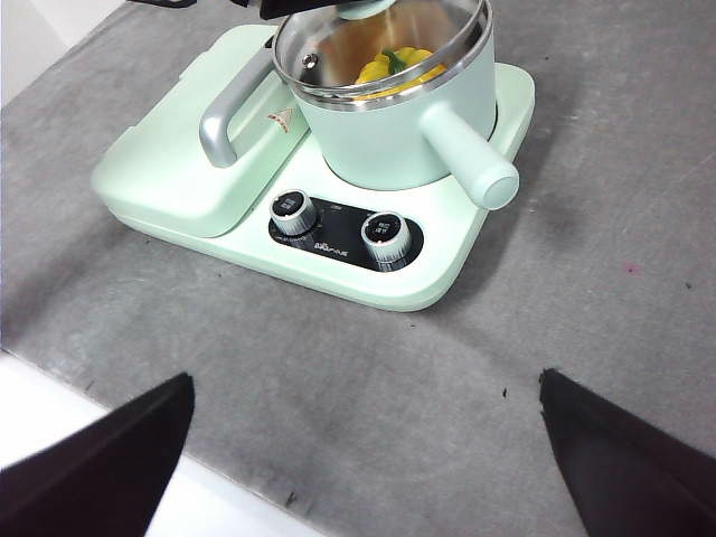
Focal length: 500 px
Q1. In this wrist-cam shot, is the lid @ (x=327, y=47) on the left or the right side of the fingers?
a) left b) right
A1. a

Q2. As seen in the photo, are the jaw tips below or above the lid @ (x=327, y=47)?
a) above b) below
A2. b

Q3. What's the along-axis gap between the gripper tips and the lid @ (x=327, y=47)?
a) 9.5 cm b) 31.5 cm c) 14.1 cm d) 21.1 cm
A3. b

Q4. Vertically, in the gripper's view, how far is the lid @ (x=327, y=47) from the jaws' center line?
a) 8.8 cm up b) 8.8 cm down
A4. a

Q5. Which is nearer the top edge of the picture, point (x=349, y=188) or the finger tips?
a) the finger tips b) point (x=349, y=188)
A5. b

